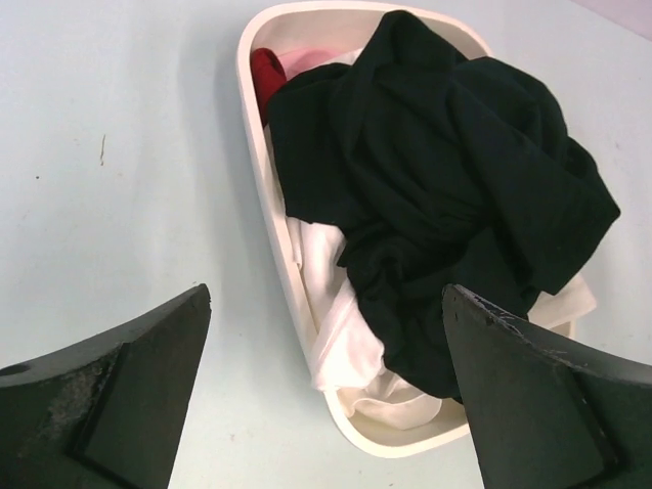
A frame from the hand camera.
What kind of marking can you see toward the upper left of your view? A short, thin brownish line
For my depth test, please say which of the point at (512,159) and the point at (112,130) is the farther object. the point at (112,130)
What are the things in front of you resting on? A flat, pale surface
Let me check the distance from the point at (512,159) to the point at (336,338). around 17.0 cm
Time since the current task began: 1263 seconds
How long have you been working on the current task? I have been working on it for 1263 seconds.
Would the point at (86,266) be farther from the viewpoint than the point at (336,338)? yep
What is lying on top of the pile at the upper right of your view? A black cloth
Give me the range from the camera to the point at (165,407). around 10.8 cm
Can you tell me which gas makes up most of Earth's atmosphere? Nitrogen
